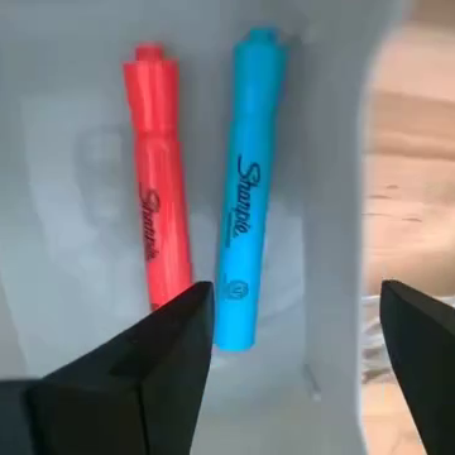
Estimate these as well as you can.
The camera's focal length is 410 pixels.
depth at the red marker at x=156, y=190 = 14.3 cm
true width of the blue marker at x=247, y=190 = 1.6 cm
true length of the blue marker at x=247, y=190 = 11.6 cm
